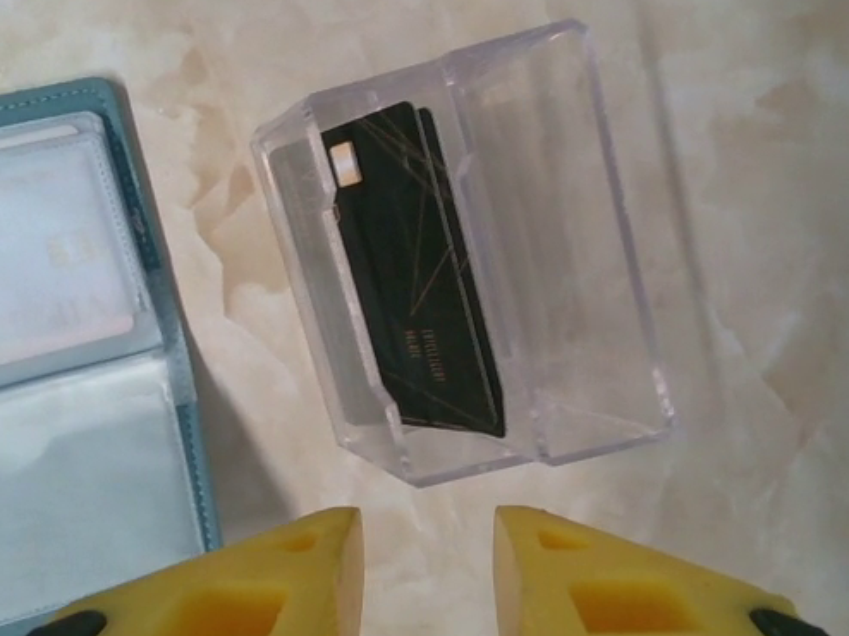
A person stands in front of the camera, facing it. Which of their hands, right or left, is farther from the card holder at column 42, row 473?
left
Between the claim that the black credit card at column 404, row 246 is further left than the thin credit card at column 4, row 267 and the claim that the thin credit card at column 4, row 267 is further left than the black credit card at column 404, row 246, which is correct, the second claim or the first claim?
the second claim
